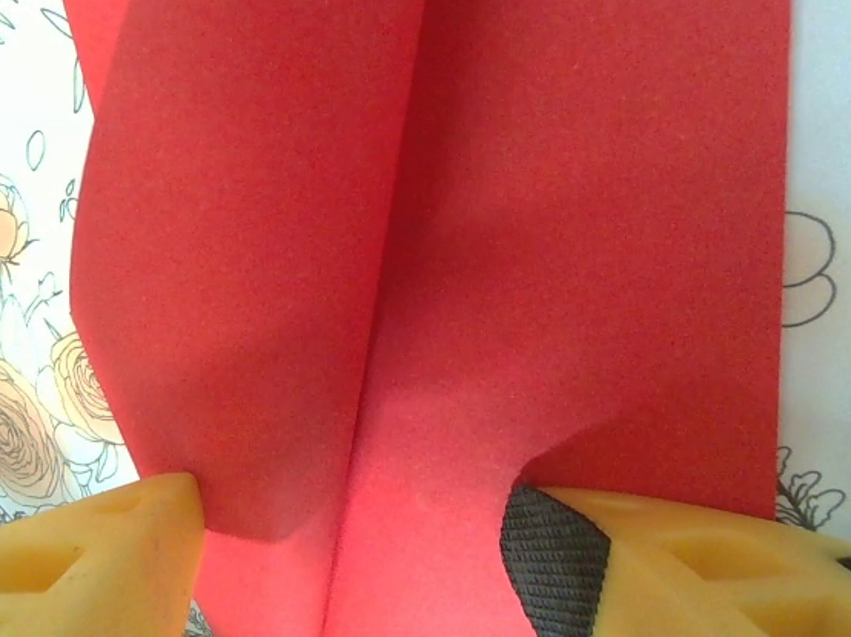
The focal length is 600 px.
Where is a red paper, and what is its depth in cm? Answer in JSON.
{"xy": [573, 326], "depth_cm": 6.8}
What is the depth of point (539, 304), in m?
0.07
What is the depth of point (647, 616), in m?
0.06
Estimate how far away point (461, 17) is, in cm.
6.3
